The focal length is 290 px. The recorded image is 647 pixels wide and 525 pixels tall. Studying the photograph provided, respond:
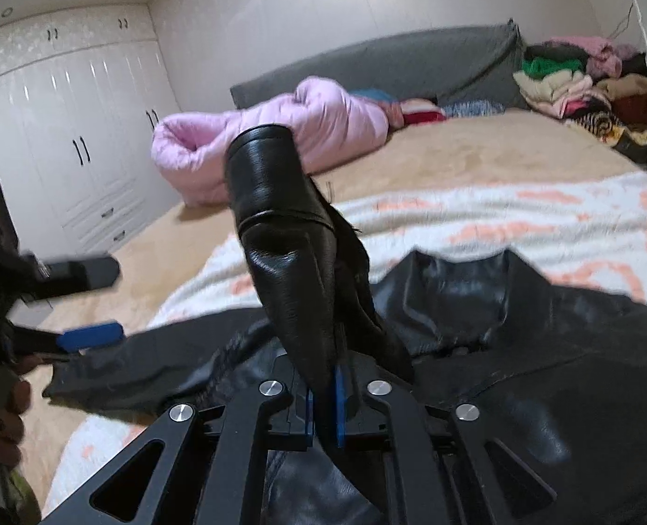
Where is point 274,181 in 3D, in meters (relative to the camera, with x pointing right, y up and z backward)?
(-0.014, 0.024, -0.081)

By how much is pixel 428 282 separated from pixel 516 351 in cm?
13.1

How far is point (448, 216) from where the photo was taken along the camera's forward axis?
418 millimetres

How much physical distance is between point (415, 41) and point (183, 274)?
1862mm

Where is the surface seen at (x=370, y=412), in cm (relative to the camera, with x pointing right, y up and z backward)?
(1.3, -4.0, -6.9)

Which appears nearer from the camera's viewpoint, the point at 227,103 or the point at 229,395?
the point at 229,395

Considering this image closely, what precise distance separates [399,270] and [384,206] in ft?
0.745

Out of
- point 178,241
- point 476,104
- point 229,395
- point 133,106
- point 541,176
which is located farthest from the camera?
point 133,106

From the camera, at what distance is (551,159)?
0.537m

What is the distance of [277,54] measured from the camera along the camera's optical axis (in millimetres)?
1757

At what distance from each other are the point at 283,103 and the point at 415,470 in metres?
1.067

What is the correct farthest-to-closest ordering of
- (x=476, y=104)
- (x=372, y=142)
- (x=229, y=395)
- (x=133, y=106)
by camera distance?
1. (x=133, y=106)
2. (x=476, y=104)
3. (x=372, y=142)
4. (x=229, y=395)

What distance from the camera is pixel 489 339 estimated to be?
20.3cm

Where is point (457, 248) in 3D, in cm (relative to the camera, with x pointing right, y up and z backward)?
(17.6, 1.8, -34.8)

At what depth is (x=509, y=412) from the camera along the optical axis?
0.462 ft

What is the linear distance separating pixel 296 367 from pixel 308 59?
85.32 inches

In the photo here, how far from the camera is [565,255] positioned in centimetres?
26.5

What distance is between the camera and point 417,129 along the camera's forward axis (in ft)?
4.058

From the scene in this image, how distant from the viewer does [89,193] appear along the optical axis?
1500 millimetres

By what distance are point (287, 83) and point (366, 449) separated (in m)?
2.140

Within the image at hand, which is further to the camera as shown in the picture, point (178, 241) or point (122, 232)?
point (122, 232)

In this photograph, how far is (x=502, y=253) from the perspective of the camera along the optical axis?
286 millimetres

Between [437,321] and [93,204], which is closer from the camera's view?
[437,321]
